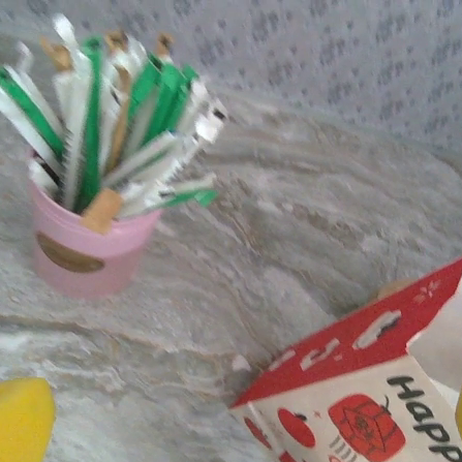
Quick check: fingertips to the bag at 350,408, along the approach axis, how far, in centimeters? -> Something like 11.7 cm.
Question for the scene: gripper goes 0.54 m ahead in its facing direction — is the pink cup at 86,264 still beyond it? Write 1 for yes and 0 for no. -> 0
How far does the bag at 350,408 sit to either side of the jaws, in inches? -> 2.4 in right, roughly.
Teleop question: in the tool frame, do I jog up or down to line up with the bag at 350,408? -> It's down.
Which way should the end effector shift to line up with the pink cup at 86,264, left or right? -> Going by the photo, left.
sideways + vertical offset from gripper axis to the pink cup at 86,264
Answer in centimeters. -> Shift 13.8 cm left and 8.3 cm down.
